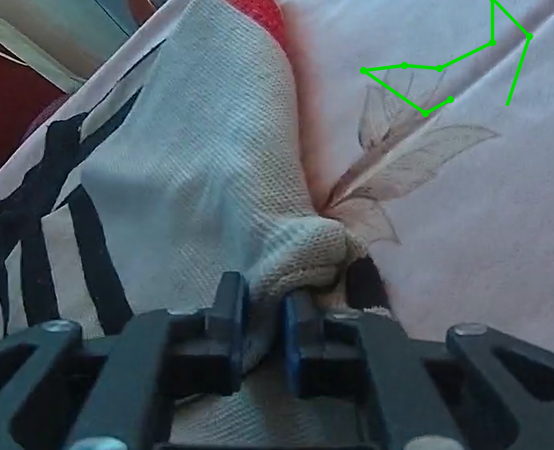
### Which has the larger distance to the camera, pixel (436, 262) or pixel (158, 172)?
Farther: pixel (158, 172)

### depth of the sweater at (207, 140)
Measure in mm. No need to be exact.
I'd say 195 millimeters.

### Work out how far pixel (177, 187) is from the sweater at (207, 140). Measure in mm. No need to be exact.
I'd say 20 millimeters.

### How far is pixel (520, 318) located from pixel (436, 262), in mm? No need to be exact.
I'd say 29 millimeters.

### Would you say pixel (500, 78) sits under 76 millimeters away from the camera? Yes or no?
No.

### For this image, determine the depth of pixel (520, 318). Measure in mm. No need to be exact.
120 millimeters.

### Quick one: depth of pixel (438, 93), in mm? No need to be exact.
The depth is 167 millimeters.

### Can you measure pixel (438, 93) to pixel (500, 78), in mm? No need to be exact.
21 millimeters or so.

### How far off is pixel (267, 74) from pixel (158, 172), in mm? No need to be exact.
Estimated: 54 millimeters.

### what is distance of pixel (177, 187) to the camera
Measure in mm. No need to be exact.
Roughly 190 millimeters.

